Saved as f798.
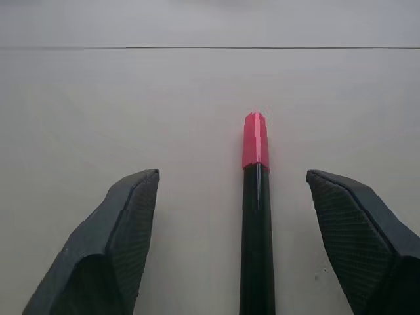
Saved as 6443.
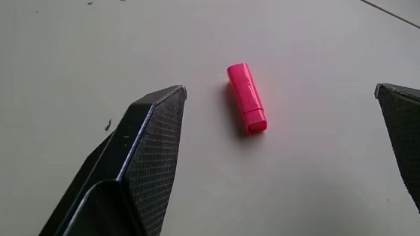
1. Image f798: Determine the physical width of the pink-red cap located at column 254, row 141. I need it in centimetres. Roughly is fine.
1 centimeter
